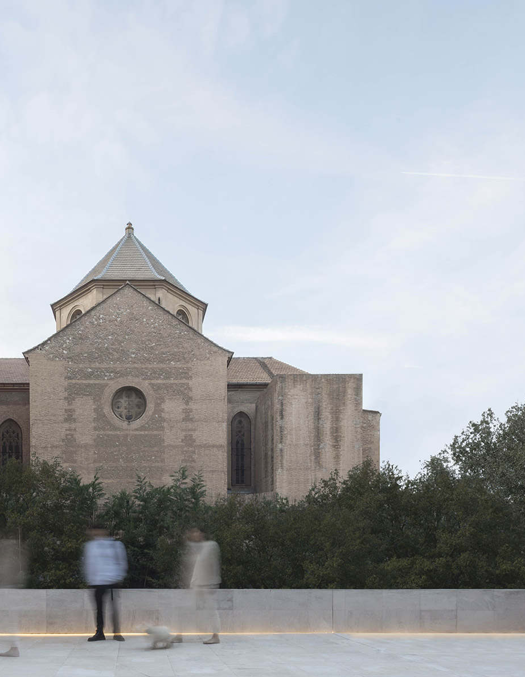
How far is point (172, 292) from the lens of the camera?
130ft

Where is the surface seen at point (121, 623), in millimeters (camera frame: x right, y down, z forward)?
(-2246, 4530, 12279)

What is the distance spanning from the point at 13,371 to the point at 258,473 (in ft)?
44.3

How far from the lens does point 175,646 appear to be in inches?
425

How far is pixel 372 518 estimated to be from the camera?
16831 mm

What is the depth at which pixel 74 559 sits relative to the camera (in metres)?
17.1

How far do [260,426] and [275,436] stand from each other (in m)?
4.84

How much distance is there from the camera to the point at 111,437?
1206 inches

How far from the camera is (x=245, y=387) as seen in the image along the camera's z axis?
37671 millimetres

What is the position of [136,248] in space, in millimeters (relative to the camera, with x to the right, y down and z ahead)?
(-6842, -4879, 41671)

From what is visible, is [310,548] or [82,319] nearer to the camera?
[310,548]

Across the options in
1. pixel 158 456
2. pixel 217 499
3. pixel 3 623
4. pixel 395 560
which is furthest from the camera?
pixel 158 456

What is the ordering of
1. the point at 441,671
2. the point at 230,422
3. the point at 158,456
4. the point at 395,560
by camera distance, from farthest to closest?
1. the point at 230,422
2. the point at 158,456
3. the point at 395,560
4. the point at 441,671

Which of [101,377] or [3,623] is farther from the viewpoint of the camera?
[101,377]

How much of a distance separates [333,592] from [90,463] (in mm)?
19431

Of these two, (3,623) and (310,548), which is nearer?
(3,623)

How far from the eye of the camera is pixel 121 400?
103ft

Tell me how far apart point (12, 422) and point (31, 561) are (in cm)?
2071

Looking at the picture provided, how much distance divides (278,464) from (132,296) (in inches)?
365

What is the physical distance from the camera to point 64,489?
1889 cm

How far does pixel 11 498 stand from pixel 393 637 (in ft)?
36.1

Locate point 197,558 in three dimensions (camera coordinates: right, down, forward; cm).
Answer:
(-92, 309, 1084)

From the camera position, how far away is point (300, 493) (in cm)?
3033
